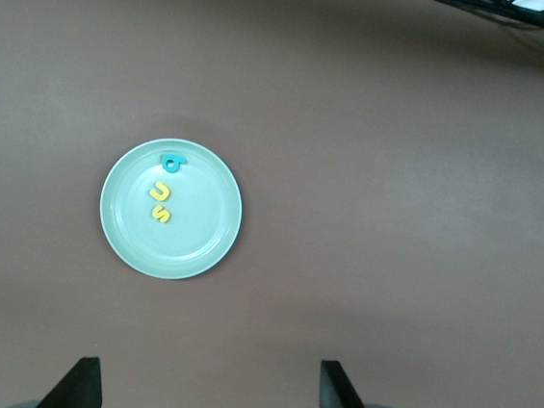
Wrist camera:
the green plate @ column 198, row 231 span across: 20 cm
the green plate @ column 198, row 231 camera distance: 55 cm
